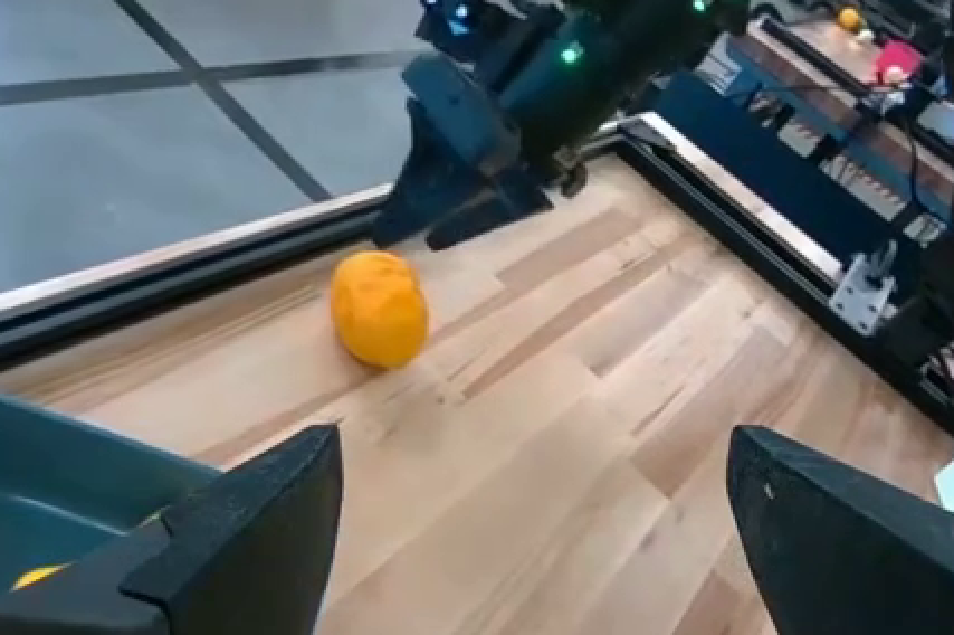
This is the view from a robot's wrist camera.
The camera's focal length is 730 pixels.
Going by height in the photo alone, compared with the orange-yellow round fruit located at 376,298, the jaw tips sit lower.
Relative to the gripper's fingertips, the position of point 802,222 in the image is higher.
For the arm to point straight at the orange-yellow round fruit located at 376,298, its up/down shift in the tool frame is 6 centimeters down.
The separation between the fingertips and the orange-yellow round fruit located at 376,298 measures 31 centimeters.
